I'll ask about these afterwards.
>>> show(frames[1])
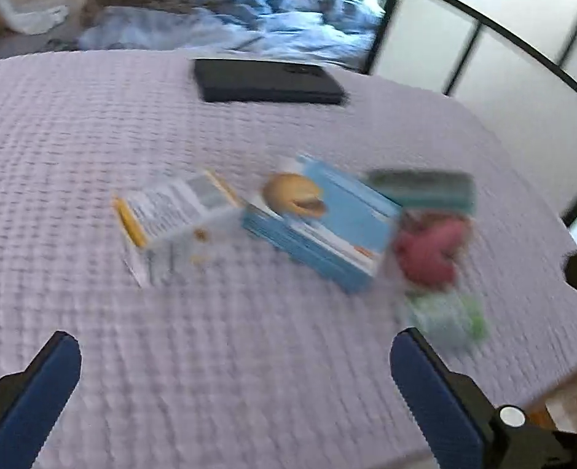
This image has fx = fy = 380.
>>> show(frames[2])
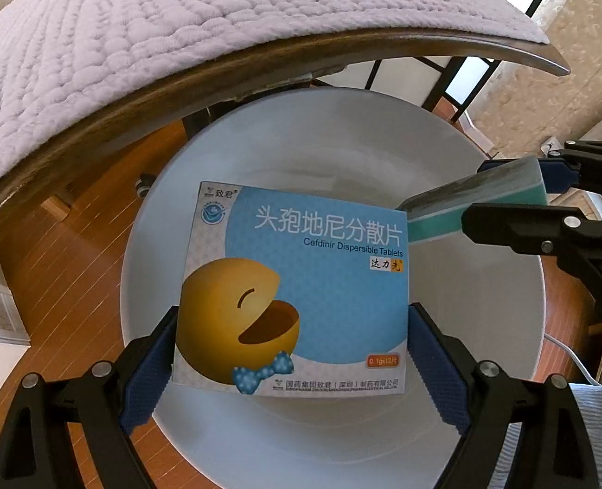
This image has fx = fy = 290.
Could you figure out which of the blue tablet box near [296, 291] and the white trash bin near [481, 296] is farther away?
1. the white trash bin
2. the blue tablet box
1.
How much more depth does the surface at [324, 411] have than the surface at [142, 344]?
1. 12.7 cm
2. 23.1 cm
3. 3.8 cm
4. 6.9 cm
1.
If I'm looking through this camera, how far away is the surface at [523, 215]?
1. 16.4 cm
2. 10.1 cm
2.
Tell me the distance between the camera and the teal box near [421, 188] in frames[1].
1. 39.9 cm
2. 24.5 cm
2.
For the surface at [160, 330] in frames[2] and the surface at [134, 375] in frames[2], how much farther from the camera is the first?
2.0 cm
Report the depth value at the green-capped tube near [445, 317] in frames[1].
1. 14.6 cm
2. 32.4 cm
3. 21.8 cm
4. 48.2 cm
3.
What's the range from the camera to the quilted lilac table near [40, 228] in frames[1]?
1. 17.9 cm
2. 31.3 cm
1.
